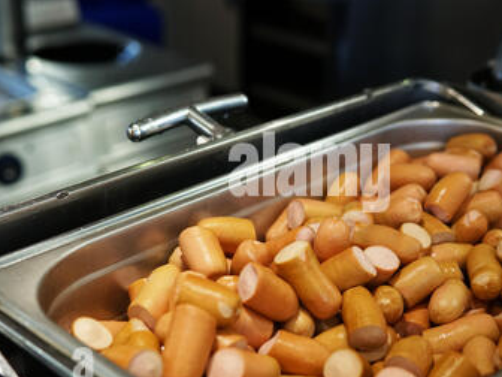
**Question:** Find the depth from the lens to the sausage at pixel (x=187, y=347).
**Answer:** ~65.7cm

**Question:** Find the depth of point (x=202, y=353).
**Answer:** ~66.0cm

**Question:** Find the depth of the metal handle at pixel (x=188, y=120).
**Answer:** ~82.8cm

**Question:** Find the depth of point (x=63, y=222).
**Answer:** ~73.8cm

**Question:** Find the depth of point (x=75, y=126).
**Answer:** ~110.0cm

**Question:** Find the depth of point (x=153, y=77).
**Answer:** ~118.3cm

